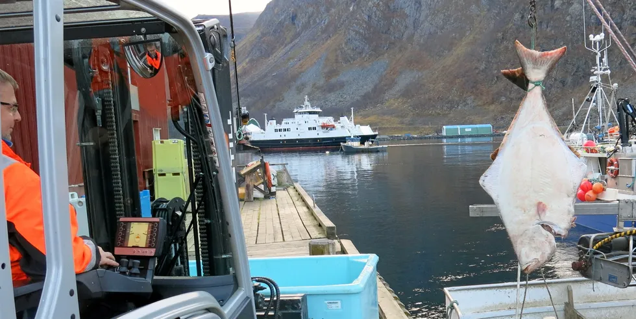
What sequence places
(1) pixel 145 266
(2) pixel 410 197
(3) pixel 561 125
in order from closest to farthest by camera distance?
(1) pixel 145 266 < (2) pixel 410 197 < (3) pixel 561 125

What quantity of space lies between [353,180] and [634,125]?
46.0 ft

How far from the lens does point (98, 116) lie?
2236 mm

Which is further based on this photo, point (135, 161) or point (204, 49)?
point (135, 161)

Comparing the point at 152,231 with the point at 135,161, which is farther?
the point at 135,161

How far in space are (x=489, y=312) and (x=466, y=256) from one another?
618cm

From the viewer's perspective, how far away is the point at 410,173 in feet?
93.2

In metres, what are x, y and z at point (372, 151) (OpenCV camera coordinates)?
(5.30, -0.83, 47.94)

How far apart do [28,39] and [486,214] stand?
112 inches

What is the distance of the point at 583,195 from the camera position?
12672 millimetres

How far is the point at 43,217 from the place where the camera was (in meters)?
1.16

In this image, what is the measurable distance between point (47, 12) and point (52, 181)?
410 millimetres

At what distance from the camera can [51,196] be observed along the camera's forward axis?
45.3 inches

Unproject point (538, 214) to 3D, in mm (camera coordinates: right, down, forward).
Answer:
(1320, 327, 2936)

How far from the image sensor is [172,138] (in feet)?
7.50

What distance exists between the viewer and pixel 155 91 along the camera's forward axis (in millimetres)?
2229

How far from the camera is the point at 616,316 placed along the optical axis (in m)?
5.20

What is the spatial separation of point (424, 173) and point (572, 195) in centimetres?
2526

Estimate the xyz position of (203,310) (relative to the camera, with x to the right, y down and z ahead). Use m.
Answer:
(-0.40, 0.53, 1.72)

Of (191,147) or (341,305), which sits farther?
(341,305)

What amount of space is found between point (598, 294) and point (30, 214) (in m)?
5.70

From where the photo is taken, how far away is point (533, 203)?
9.78ft

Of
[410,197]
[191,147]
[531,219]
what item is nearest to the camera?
[191,147]
